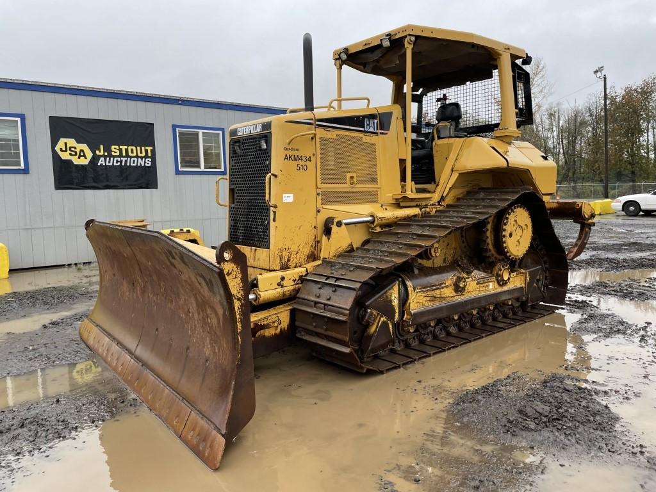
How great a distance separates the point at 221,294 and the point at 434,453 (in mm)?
1702

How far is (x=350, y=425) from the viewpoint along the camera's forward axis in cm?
364

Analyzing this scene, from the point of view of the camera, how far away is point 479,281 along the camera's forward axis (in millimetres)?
5625

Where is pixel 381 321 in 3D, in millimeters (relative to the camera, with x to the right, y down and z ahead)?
(479, 674, 4453)

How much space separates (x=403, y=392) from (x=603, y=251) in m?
9.81

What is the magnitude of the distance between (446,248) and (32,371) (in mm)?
4508

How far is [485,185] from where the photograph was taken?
6523 millimetres

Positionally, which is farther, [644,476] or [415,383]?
[415,383]

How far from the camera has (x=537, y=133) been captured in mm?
40906

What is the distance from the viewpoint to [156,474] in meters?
3.07

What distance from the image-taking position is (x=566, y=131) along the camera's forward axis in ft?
153

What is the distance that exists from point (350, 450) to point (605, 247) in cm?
1153

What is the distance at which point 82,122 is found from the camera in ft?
36.3

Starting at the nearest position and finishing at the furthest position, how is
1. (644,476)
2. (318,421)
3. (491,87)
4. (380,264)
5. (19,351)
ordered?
1. (644,476)
2. (318,421)
3. (380,264)
4. (19,351)
5. (491,87)

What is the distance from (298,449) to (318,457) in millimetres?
165

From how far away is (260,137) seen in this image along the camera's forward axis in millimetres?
4883

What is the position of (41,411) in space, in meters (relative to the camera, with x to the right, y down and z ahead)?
(-2.26, 1.31, 3.93)

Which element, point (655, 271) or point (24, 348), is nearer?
point (24, 348)

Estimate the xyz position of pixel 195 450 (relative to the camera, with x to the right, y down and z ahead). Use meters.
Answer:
(-0.85, 1.31, 3.19)

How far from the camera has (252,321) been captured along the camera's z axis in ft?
13.7

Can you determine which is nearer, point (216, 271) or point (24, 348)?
point (216, 271)

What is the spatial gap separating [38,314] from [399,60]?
19.8 ft

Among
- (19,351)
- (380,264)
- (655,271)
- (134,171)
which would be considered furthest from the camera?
(134,171)
